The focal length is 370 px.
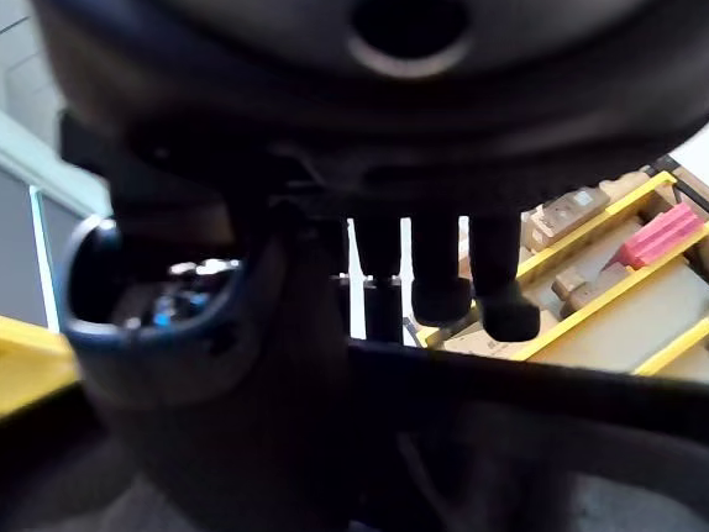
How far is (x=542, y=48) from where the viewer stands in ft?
0.140

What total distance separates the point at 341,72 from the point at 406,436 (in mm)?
78

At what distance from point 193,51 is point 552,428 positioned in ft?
0.310

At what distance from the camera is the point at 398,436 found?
88 millimetres

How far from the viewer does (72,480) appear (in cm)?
13.5

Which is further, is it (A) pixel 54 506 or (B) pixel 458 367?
(A) pixel 54 506

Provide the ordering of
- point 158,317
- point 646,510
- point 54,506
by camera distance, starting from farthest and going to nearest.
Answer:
point 54,506 → point 646,510 → point 158,317

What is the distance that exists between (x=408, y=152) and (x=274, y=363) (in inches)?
1.56

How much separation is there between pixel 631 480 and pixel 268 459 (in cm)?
7.8

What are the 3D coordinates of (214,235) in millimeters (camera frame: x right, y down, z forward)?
(-22, -5, 59)

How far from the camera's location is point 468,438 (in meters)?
0.084

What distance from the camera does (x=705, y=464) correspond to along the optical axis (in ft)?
0.243

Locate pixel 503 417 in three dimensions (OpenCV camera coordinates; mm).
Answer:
(34, 35, 82)

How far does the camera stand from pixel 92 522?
4.97 inches

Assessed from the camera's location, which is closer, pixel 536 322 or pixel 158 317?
pixel 158 317

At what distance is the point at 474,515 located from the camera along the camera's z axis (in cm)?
8.6

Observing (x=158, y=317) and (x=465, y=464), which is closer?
(x=158, y=317)

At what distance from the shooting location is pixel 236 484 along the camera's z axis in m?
0.071

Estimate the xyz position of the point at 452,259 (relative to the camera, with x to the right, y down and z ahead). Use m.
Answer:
(0.033, -0.002, 0.123)

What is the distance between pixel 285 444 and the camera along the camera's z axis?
0.228ft

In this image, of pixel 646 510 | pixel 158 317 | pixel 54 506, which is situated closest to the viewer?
pixel 158 317

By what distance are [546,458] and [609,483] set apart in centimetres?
1.4

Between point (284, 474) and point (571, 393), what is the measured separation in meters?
0.063
